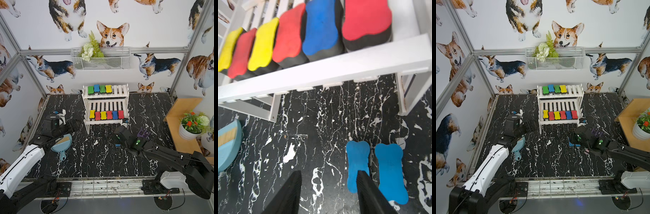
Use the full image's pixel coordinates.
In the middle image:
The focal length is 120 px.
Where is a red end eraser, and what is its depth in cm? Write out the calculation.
Pixel: (367, 18)
Edges: (342, 25), (391, 25)
Span in the image = 391 − 342 = 49 px
Physical span ≈ 3.8 cm
Distance = focal length × physical span ÷ span in the image = 120 × 3.8 ÷ 49 = 9.3 cm
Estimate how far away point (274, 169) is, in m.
0.269
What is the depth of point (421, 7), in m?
0.091
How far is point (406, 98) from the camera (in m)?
0.177
